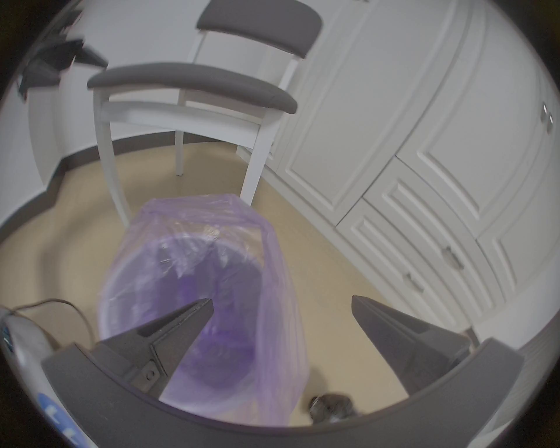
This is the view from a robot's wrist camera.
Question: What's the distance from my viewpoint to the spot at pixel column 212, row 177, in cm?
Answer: 69.4

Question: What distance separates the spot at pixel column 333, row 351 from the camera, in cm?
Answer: 36.1

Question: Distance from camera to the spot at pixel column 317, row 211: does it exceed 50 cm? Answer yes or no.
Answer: Yes.

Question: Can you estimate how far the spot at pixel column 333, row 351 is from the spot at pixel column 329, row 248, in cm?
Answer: 40.9

